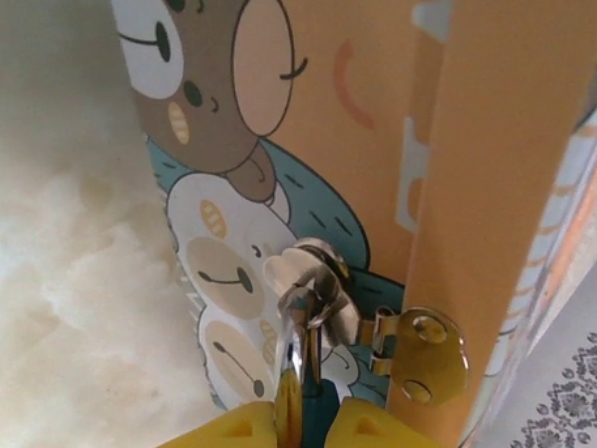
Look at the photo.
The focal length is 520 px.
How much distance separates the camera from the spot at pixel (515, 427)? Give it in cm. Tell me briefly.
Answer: From the lens, the spot at pixel (515, 427) is about 67.5 cm away.
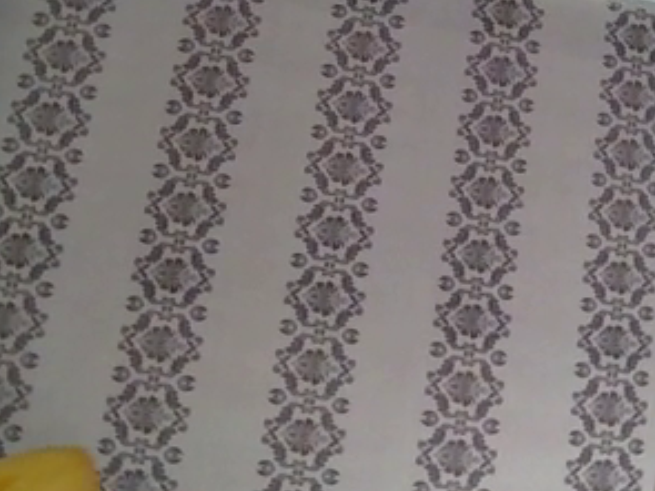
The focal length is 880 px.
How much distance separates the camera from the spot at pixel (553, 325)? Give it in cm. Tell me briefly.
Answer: From the lens, the spot at pixel (553, 325) is about 79.9 cm away.
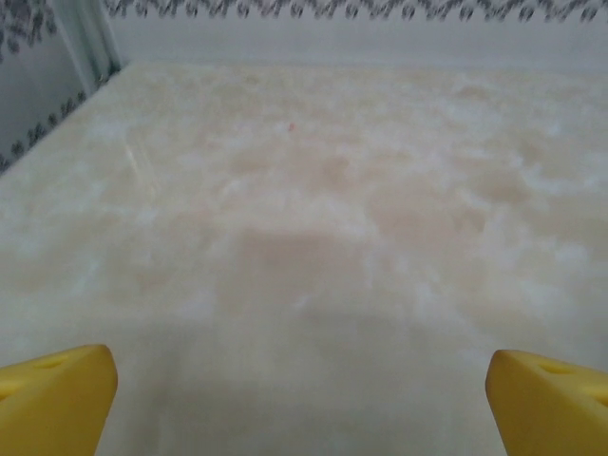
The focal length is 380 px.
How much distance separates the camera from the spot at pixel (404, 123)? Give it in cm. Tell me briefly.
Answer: From the lens, the spot at pixel (404, 123) is about 30.9 cm away.
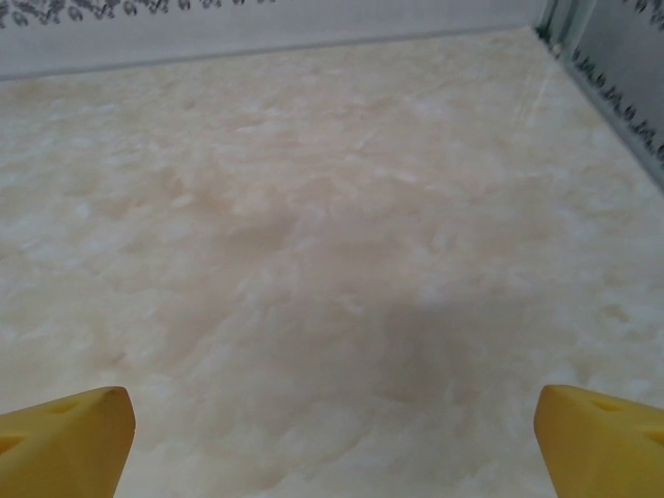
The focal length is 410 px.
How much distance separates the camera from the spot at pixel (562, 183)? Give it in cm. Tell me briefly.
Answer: From the lens, the spot at pixel (562, 183) is about 30.8 cm away.
